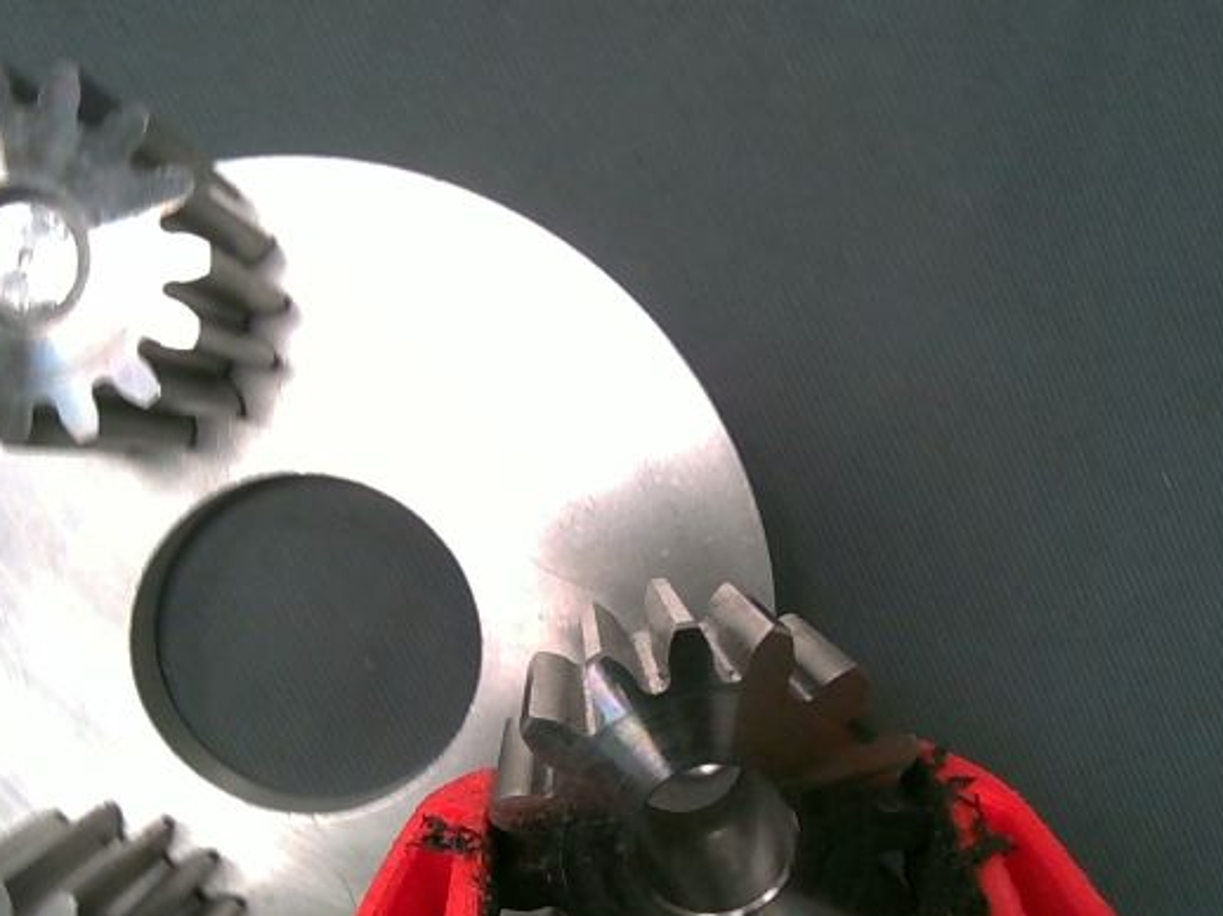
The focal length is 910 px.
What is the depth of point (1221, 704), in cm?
14.5
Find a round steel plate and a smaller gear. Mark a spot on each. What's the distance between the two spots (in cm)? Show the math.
Round steel plate: pixel (475, 376), depth ≈ 12.8 cm
Smaller gear: pixel (664, 756), depth ≈ 8.1 cm
Gap across the image ≈ 5.0 cm
Depth gap = 12.8 − 8.1 = 4.7 cm
Total distance = √(gap across the image² + depth gap²) = √(5.0² + 4.7²) = 6.9 cm
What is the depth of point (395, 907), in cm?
7.6
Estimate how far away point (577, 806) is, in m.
0.082
